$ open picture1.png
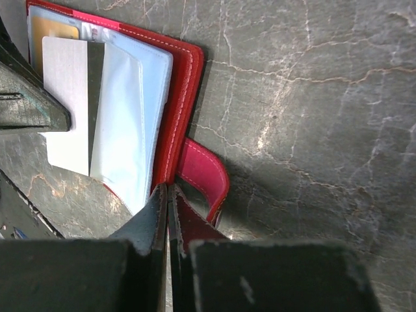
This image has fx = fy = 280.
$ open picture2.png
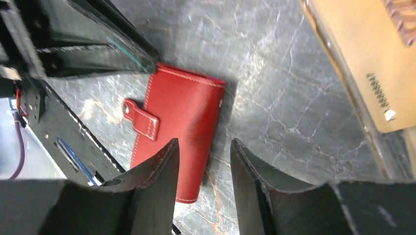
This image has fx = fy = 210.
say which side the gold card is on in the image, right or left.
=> right
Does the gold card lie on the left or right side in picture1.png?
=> left
